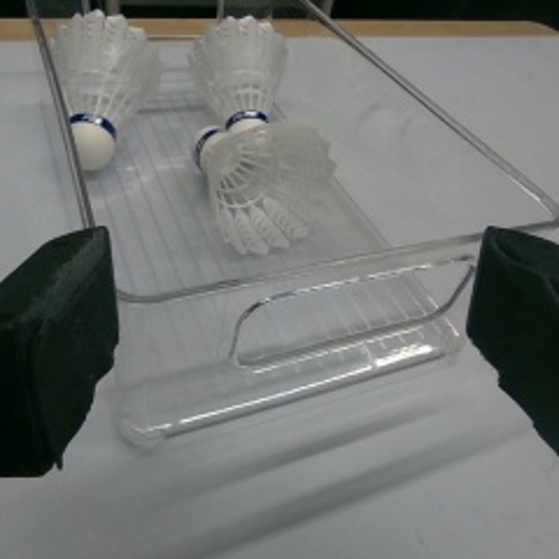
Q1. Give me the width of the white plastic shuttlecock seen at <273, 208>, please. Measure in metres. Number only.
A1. 0.061

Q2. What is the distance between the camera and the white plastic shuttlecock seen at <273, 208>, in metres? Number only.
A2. 0.263

